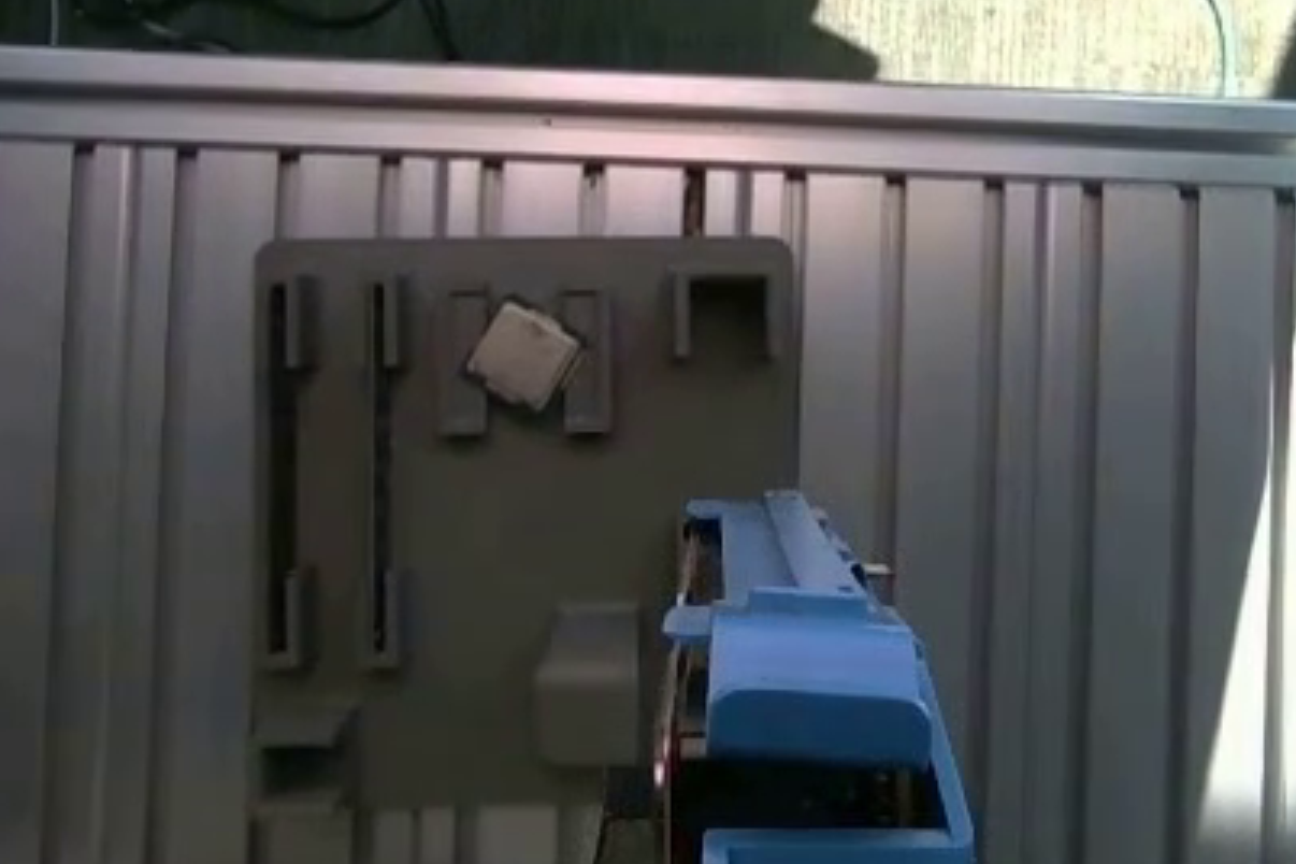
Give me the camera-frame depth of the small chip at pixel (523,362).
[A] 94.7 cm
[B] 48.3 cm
[B] 48.3 cm
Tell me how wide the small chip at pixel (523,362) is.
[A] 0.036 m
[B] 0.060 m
[A] 0.036 m
